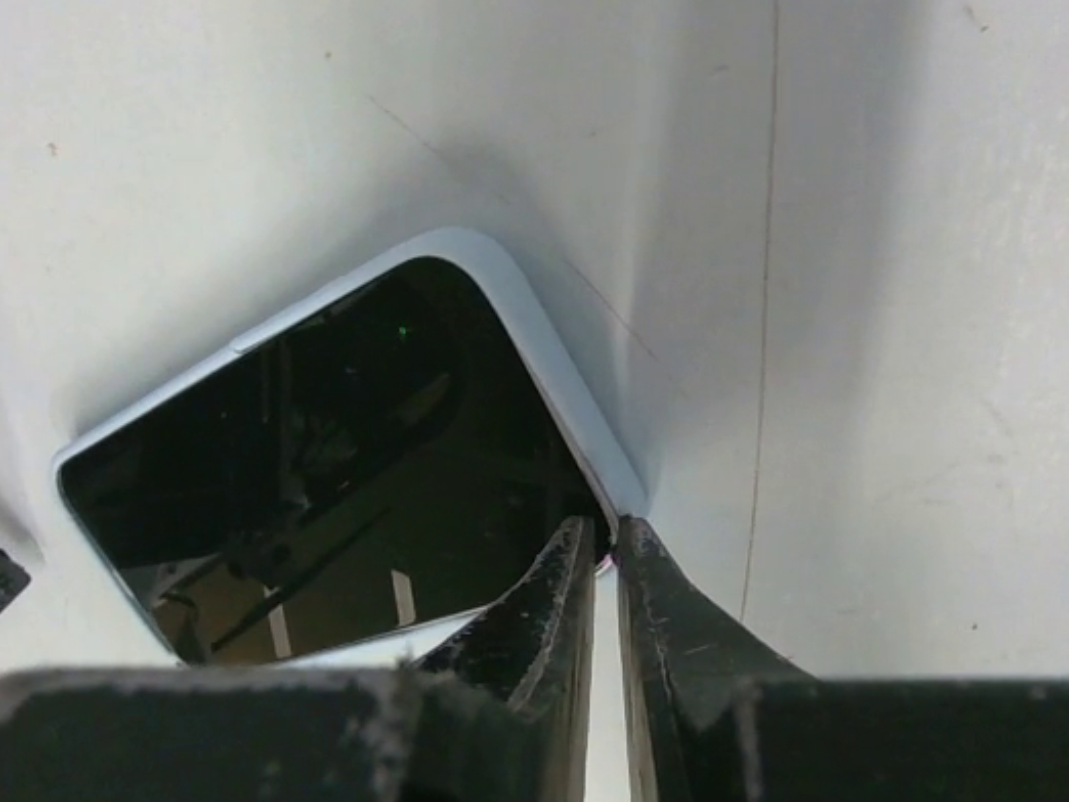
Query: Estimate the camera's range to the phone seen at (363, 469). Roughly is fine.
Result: About 171 mm.
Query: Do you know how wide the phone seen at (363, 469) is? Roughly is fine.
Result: About 75 mm.
